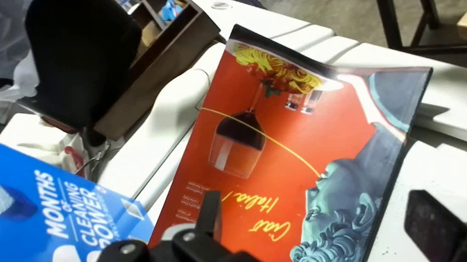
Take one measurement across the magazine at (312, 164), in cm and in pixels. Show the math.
Actual size: about 21.9 cm
Endpoints: (195, 125), (390, 190)
Apparent size = sqrt((390 - 195)^2 + (190 - 125)^2) = 206 px
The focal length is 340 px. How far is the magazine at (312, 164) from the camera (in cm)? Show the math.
Distance = focal length * actual size / apparent size = 340 * 21.9 / 206 = 36.1 cm
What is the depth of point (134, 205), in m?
0.511
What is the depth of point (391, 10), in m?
1.044
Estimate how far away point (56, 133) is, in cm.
99.5
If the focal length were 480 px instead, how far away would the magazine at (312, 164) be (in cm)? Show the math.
Distance = focal length * actual size / apparent size = 480 * 21.9 / 206 = 51.0 cm
